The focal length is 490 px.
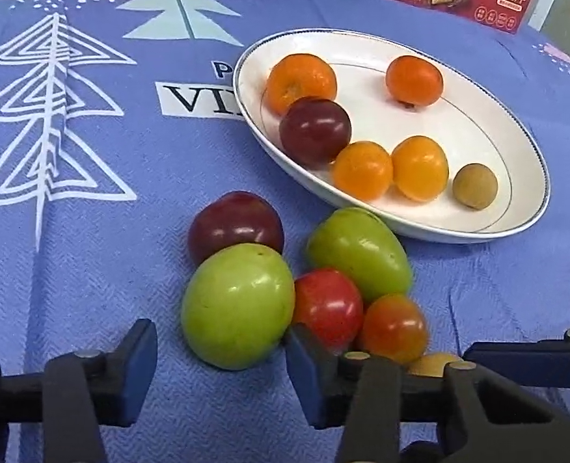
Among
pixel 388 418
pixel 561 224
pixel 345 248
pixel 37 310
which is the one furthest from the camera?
pixel 561 224

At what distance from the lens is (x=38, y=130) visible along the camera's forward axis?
0.703 feet

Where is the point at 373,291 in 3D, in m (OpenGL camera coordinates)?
(0.035, -0.023, -0.188)

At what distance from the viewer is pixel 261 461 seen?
0.143 meters

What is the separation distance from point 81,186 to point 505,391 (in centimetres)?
18.4

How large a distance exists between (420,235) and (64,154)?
169 millimetres

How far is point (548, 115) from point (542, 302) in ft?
0.848

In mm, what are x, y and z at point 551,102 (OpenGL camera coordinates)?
(276, 127, -430)

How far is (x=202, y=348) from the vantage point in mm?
153

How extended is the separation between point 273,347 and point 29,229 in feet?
0.351

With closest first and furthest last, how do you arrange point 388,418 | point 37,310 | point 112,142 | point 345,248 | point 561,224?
point 388,418, point 37,310, point 345,248, point 112,142, point 561,224

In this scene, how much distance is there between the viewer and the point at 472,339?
0.200m

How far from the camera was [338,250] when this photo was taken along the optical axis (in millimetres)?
187

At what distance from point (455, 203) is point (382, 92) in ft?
0.354

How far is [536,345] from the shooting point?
0.173 meters

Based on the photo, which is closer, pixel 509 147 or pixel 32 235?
pixel 32 235

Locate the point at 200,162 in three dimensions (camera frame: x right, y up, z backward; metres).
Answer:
(-0.041, 0.033, -0.232)

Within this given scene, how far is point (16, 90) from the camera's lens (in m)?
0.231

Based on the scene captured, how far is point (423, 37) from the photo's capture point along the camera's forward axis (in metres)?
0.422

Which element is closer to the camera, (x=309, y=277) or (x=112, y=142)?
(x=309, y=277)

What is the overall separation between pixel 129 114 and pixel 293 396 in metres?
0.166

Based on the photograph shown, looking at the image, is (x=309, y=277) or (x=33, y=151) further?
(x=33, y=151)

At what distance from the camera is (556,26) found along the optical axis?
70.5 centimetres
